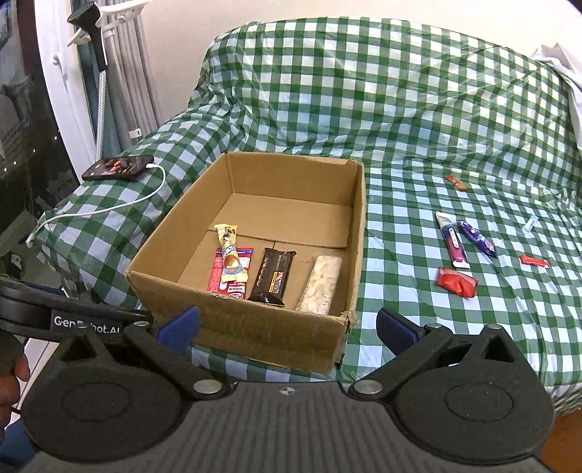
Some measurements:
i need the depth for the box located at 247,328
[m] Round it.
0.29 m
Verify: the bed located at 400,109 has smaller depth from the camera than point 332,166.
no
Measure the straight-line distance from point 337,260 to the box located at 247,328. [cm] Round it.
17 cm
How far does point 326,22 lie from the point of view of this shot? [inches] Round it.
23 in
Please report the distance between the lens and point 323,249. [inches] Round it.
18 in
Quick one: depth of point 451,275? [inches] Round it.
16 in
